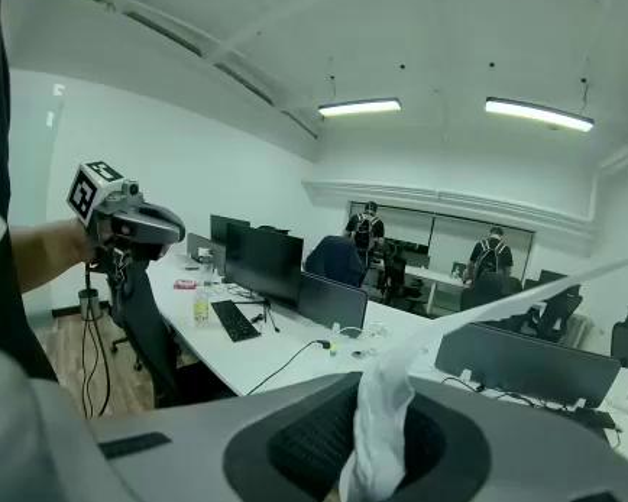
**Question:** What's the camera depth reading for pixel (206,91)? No need to be exact. Reply in plain English.
**Answer:** Seen from the camera, pixel (206,91) lies at a depth of 9 ft.

**Question:** how much behind pixel (207,272) is pixel (239,193)
No need to be exact. Reply in plain English.
**Answer:** How much farther pixel (239,193) is than pixel (207,272) from the camera: 7 ft.

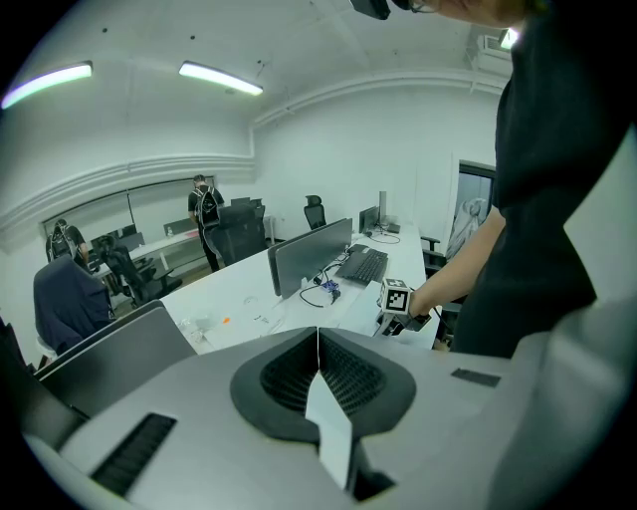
**Question:** What's the camera depth reading for pixel (425,230)? No need to be exact. Reply in plain English.
**Answer:** Seen from the camera, pixel (425,230) lies at a depth of 7 ft.

